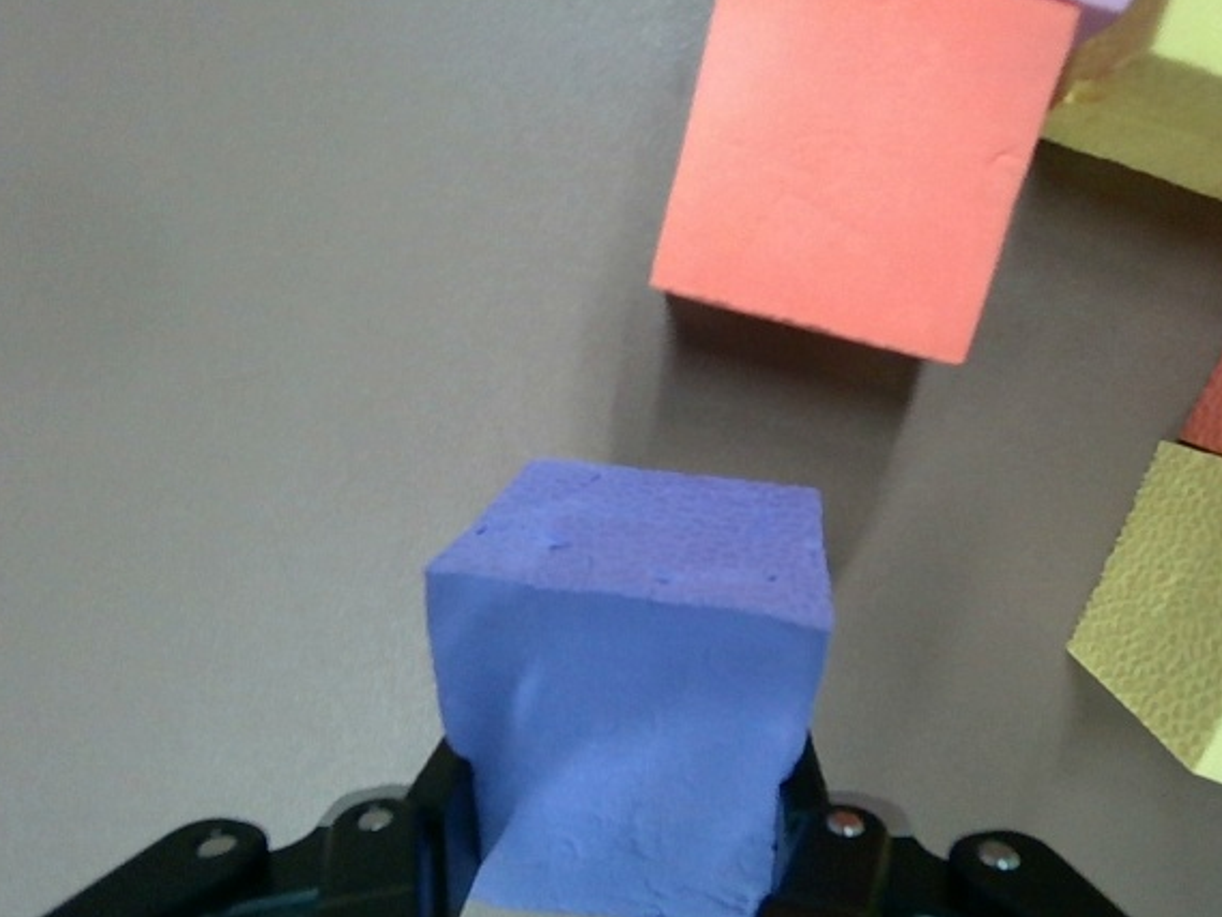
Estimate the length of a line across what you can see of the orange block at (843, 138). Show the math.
Real size ≈ 5.7 cm
Opposite edges: (695, 100), (1019, 183)
Size in the image = √((1019 − 695)² + (183 − 100)²) = 334 px
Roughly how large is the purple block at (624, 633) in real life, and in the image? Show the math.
Real size ≈ 8.2 cm
Opposite edges: (589, 914), (645, 471)
Size in the image = √((645 − 589)² + (914 − 471)²) = 447 px
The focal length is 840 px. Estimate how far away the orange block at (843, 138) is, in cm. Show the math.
Distance from the camera = focal length × real size ÷ size in the image = 840 × 5.7 ÷ 334 = 14.3 cm
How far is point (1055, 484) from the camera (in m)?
0.21
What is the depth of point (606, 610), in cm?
12.1
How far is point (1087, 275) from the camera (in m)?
0.20
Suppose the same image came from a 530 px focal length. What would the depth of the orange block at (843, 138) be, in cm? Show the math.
Distance from the camera = focal length × real size ÷ size in the image = 530 × 5.7 ÷ 334 = 9.0 cm
